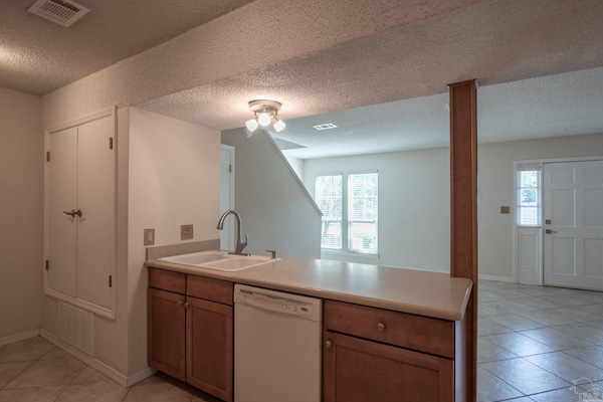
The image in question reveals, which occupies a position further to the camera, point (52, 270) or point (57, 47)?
point (52, 270)

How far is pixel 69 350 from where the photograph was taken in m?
2.69

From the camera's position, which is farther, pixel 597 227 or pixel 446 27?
pixel 597 227

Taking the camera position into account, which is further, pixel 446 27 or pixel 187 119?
pixel 187 119

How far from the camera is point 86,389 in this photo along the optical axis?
7.14 feet

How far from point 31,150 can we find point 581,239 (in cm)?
706

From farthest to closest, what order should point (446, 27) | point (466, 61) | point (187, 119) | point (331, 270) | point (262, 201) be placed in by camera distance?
1. point (262, 201)
2. point (187, 119)
3. point (331, 270)
4. point (466, 61)
5. point (446, 27)

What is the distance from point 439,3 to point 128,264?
232 cm

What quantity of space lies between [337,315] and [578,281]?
5279 millimetres

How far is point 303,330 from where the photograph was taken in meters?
1.60

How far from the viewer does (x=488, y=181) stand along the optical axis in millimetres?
5438

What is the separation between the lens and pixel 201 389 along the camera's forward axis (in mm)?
2047

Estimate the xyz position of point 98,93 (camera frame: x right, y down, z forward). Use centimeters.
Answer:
(-155, -82, 245)

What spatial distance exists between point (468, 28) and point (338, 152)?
5.32m

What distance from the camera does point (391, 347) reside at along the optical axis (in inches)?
54.1

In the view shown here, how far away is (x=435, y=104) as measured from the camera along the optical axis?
3364 mm

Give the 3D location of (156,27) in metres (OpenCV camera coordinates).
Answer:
(-0.83, -0.99, 1.83)

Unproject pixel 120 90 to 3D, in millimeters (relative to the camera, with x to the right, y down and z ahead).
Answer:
(-1293, -785, 2283)

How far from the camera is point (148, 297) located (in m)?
2.36

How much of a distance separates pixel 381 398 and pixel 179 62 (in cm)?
209

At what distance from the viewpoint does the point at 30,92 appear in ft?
9.66

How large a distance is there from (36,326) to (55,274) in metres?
0.64

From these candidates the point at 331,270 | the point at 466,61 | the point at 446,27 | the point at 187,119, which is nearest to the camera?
the point at 446,27
